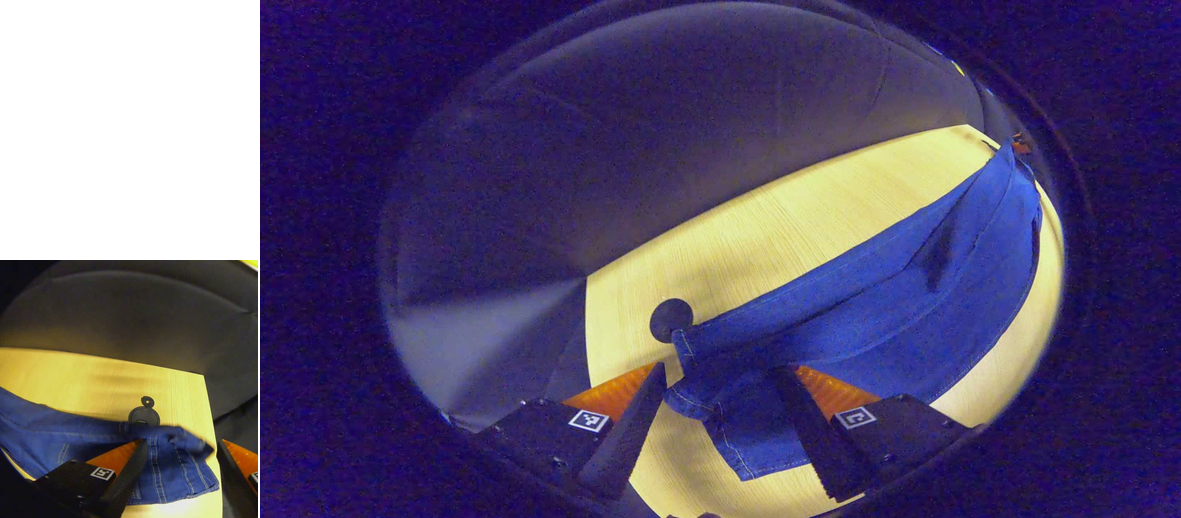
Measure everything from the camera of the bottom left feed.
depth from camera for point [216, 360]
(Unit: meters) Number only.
0.262

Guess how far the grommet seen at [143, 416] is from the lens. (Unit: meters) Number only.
0.321

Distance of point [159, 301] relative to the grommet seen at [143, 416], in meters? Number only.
0.277

